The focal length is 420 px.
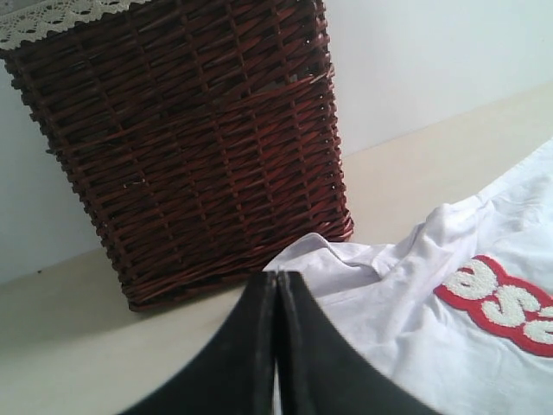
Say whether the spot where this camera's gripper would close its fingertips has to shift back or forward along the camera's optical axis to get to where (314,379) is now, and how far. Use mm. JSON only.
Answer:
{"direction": "back", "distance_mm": 52}

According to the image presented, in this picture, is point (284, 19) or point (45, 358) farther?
point (45, 358)

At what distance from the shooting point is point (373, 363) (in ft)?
1.150

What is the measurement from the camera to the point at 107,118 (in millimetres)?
389

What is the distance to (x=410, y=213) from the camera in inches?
20.86

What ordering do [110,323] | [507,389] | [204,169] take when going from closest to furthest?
[507,389], [204,169], [110,323]

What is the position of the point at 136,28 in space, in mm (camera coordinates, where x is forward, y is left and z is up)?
(362, 117, 135)

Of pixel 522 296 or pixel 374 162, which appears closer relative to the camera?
pixel 522 296

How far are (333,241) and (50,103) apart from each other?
322 millimetres

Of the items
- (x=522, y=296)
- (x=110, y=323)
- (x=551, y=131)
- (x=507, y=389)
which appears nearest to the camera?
(x=507, y=389)

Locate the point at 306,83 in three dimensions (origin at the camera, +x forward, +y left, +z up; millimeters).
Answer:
(414, -30, 101)

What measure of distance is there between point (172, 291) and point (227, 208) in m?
0.118

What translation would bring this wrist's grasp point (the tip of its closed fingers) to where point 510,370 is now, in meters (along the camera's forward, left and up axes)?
(0.190, -0.168, -0.100)

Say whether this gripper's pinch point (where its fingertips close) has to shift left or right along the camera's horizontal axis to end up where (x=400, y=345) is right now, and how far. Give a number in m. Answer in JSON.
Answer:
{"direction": "right", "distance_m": 0.103}

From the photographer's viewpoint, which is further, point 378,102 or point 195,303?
point 378,102

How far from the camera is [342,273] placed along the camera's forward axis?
0.453 m

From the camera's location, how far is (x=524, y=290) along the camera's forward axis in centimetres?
37.0

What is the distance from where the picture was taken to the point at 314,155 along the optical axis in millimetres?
451

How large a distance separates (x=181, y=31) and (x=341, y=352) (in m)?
0.347

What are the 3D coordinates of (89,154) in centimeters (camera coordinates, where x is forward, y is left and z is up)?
(39.9, 17.3, 3.1)

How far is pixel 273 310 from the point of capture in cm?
9.3

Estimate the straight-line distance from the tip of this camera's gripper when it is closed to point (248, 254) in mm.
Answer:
360

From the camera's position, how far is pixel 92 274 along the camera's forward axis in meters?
0.605

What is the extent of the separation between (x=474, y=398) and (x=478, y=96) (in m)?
0.588

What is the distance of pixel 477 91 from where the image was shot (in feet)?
2.450

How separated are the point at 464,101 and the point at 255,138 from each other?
48.9 cm

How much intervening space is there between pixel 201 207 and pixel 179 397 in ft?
1.260
